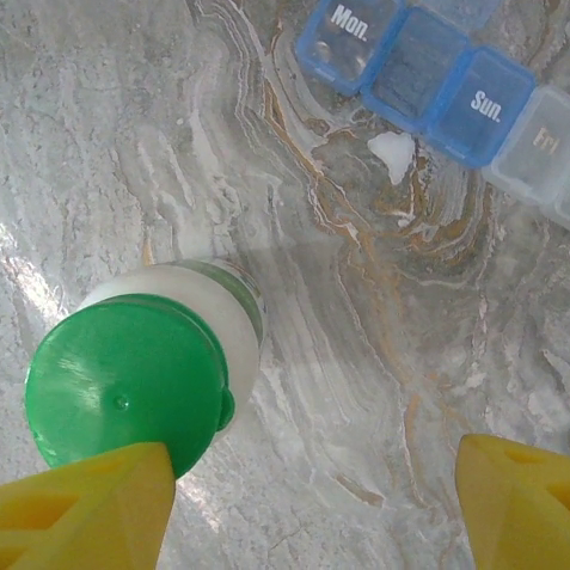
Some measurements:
Going by the picture, should the blue weekly pill organizer @ (x=451, y=81) be shifted right or left to make it more off-centre? right
Within the frame, could more equal-width items be lined up side by side to the left of the blue weekly pill organizer @ (x=451, y=81) than to its right? yes
